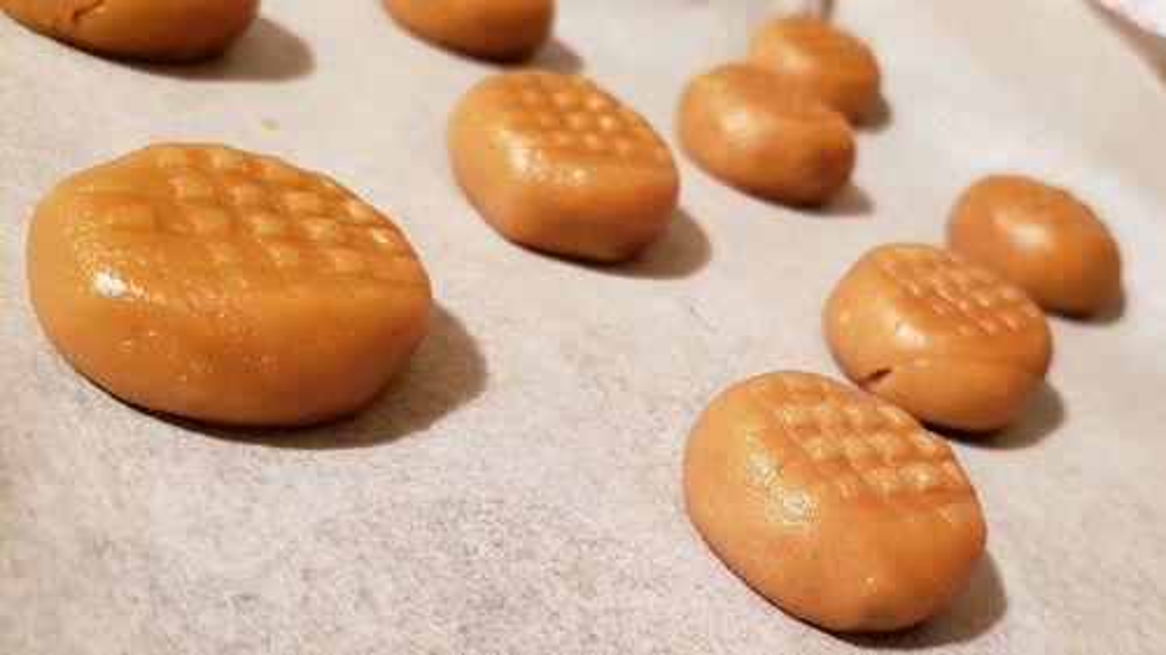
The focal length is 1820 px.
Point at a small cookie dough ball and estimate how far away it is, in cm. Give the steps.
Location: (225, 285)
Endpoints: (29, 248), (425, 322)
Apparent span = √((425 − 29)² + (322 − 248)²) = 403 px
Real span ≈ 4.3 cm
Distance = focal length × real span ÷ apparent span = 1820 × 4.3 ÷ 403 = 19.4 cm
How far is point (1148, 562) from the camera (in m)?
0.229
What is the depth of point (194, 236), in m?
0.195
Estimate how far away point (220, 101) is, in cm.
24.4
